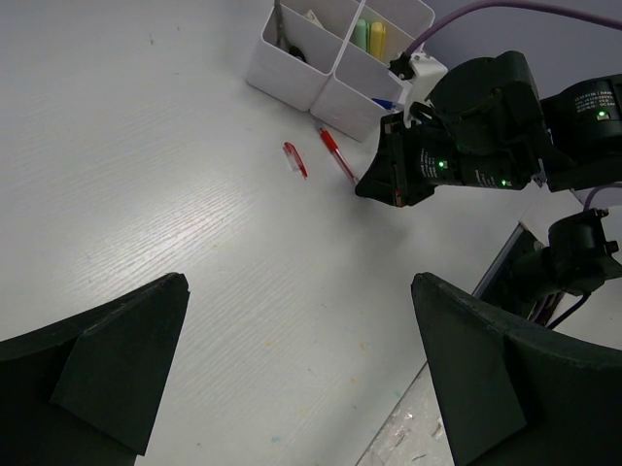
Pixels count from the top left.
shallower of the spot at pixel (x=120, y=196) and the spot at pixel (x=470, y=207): spot at pixel (x=120, y=196)
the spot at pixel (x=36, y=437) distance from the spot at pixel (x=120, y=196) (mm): 332
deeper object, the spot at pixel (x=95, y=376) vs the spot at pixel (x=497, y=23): spot at pixel (x=497, y=23)
